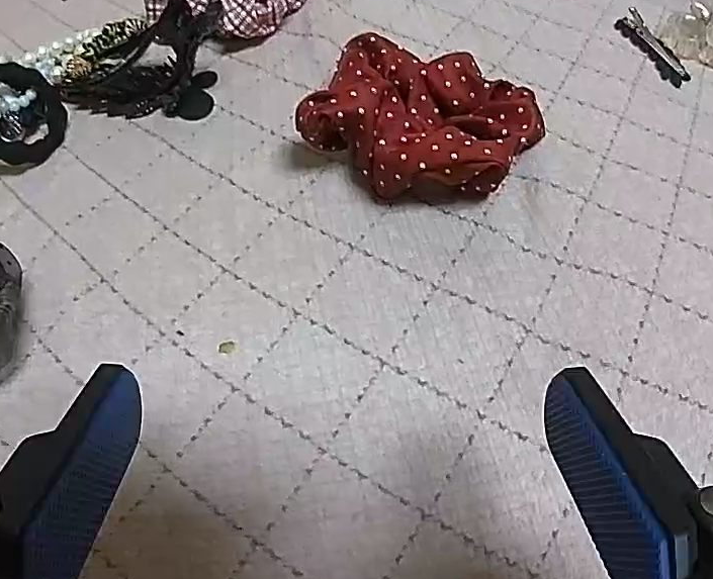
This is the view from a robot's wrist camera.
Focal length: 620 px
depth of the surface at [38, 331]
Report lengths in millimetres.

about 202 mm

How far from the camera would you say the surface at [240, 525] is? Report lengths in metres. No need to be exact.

about 0.16 m

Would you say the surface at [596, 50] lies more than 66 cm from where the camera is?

no

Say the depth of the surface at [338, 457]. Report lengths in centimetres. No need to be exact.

about 17 cm

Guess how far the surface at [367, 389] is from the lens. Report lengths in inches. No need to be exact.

about 7 in

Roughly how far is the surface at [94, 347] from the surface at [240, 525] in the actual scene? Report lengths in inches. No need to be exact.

about 3 in

